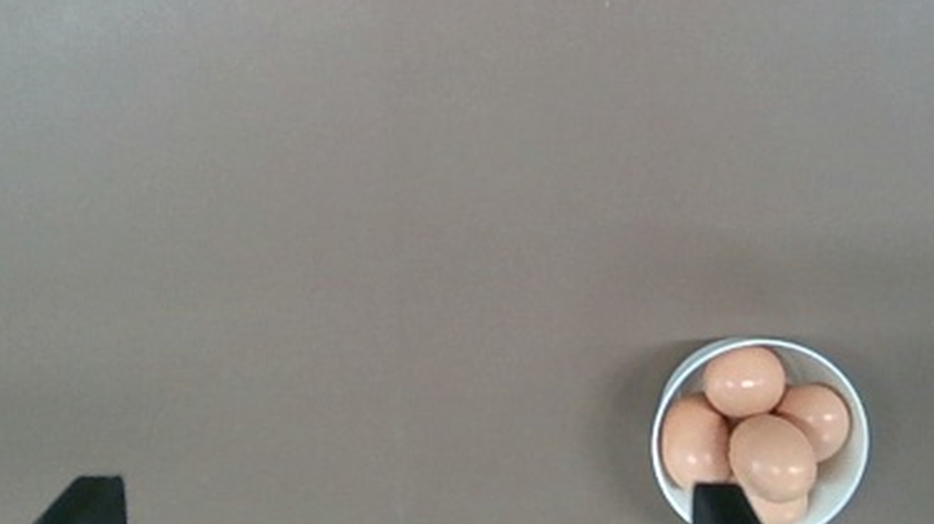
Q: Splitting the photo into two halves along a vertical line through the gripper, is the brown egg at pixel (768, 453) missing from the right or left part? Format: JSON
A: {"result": "left"}
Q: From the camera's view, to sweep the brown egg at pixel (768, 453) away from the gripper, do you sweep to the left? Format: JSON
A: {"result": "no"}
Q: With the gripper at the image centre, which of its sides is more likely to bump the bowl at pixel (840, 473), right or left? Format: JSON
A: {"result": "right"}
